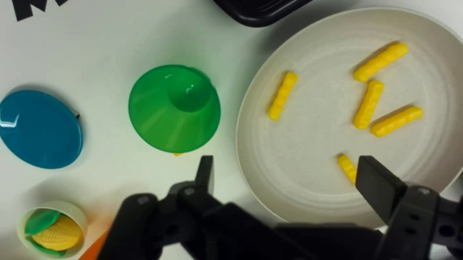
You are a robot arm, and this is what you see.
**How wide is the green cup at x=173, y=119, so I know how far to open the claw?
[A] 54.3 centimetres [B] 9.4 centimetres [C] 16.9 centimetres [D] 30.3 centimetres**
B

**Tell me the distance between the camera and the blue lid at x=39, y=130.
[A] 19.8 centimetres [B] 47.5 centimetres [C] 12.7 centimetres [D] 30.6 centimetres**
D

